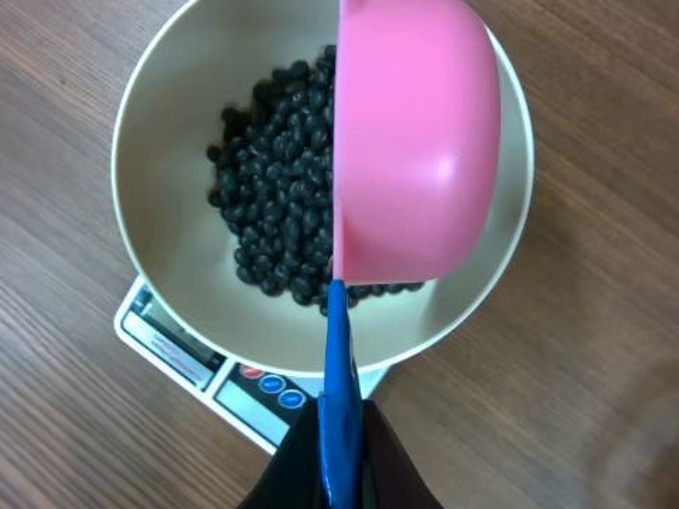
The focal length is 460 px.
Question: Say how much deeper the spot at [600, 116] sits than the spot at [385, 205].
[A] 15.4cm
[B] 9.3cm
Answer: [A]

Question: Estimate how far the spot at [652, 74] lies from the spot at [136, 262] in the physical scene.
[A] 29.4cm
[B] 307.9cm
[C] 64.4cm
[D] 140.8cm
Answer: [A]

Question: Let me check the distance from the spot at [246, 422] to the spot at [600, 116].
[A] 51.7cm
[B] 27.5cm
[C] 14.6cm
Answer: [B]

Question: please estimate depth for the spot at [136, 262]
[A] 42.5cm
[B] 28.2cm
[C] 12.4cm
[D] 18.7cm
Answer: [D]

Question: Tell me if the spot at [652, 74] is farther away than the spot at [420, 241].
[A] No
[B] Yes
Answer: [B]

